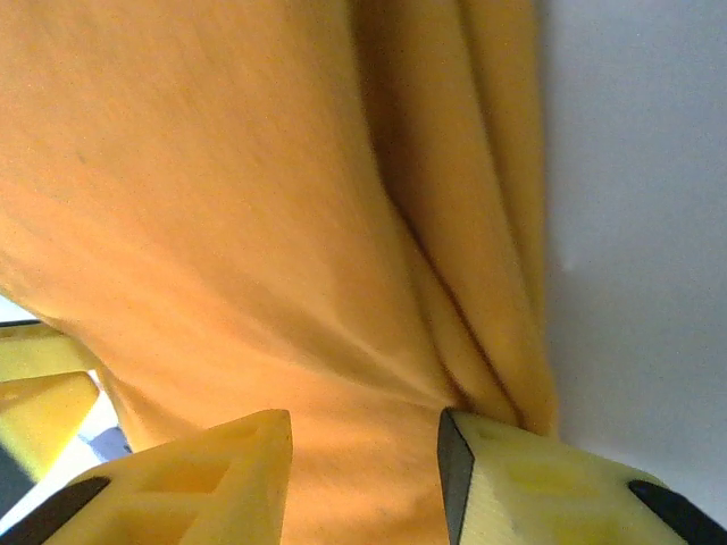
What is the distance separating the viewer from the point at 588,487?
0.062 m

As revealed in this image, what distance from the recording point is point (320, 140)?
73 mm

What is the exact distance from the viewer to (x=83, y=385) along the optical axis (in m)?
0.186

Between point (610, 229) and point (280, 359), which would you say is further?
point (280, 359)

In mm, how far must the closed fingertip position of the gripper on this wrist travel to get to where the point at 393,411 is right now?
10

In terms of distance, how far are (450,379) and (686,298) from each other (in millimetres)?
43

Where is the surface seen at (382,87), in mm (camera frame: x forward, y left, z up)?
(70, -3, 29)

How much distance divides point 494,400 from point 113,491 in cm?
6.6

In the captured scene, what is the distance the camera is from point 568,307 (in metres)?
0.073

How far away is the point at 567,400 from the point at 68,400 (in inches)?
7.40

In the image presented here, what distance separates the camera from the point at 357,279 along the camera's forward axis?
0.083 metres

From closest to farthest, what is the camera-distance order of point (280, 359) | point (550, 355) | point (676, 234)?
point (676, 234)
point (550, 355)
point (280, 359)

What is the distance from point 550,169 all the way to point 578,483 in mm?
46

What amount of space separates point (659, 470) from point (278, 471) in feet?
0.234

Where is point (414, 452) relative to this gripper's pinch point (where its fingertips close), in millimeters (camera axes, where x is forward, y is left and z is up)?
(12, -11, -9)

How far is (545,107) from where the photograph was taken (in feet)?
0.194

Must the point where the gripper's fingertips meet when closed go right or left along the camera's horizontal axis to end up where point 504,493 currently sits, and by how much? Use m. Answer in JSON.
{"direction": "right", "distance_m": 0.018}

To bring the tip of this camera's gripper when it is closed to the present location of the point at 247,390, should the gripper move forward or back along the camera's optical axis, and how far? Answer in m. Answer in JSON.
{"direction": "forward", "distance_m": 0.026}

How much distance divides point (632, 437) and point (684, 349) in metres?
0.025

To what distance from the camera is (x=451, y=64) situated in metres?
0.064

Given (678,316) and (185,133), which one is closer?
(678,316)

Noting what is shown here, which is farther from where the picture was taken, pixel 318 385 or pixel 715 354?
pixel 318 385

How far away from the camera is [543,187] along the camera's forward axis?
6.5 cm

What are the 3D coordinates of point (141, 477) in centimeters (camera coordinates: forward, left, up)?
(6.4, 3.2, -3.0)

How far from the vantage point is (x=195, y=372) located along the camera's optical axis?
127mm

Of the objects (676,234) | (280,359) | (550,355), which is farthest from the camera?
(280,359)

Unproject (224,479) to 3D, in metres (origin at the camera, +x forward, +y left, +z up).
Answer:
(0.064, 0.020, -0.030)
